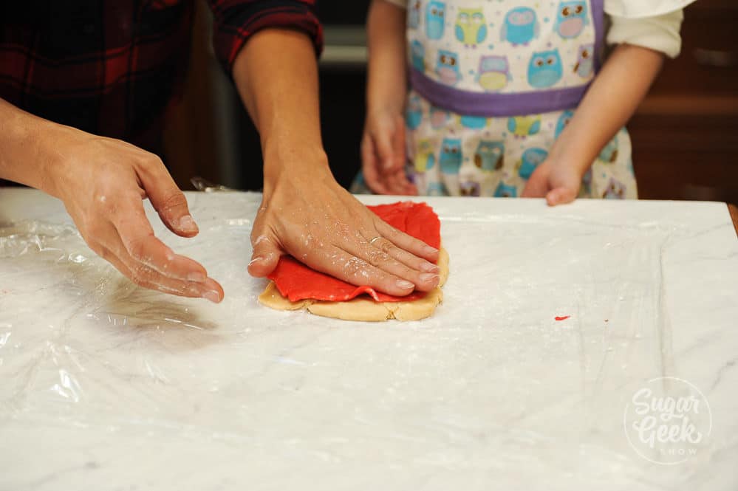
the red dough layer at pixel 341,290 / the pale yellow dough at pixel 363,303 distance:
2.3 cm
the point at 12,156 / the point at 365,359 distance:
36.3 cm
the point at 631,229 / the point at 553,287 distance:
12.8 cm
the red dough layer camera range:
92.7 cm
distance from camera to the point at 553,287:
94.0 cm
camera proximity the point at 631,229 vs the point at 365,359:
the point at 365,359
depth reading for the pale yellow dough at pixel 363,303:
91.9 cm
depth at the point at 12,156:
94.2 cm
